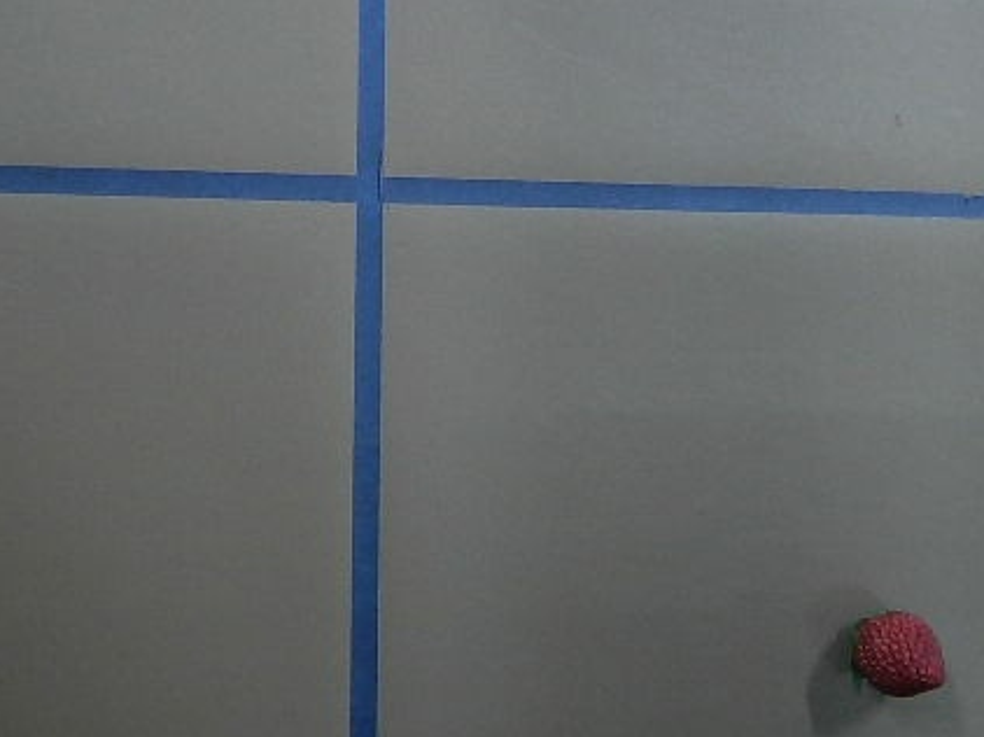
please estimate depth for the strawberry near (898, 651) 39 cm.
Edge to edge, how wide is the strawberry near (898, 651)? 3 cm.
